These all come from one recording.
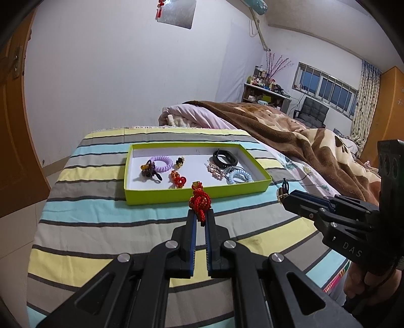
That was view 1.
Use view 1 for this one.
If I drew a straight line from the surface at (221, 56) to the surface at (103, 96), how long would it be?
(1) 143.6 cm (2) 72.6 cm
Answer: 1
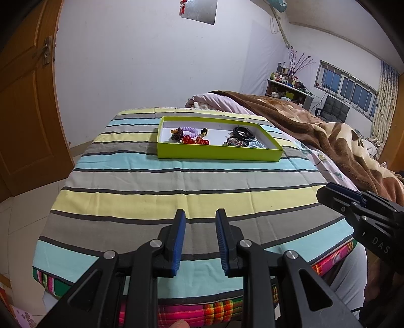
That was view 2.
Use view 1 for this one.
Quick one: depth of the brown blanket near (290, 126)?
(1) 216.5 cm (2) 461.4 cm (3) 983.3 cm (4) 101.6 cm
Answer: 4
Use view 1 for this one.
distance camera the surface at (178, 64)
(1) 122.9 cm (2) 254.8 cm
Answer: 1
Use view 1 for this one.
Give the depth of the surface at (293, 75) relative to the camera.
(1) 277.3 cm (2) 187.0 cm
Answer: 2
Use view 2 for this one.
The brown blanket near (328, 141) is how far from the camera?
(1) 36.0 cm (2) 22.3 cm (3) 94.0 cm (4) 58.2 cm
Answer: 4
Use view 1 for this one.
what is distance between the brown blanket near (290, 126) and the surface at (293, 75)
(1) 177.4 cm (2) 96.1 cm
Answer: 1
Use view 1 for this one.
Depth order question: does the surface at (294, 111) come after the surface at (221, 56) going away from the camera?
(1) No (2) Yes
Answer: 2
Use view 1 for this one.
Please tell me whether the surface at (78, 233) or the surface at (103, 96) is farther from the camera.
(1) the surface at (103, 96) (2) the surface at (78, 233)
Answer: 1
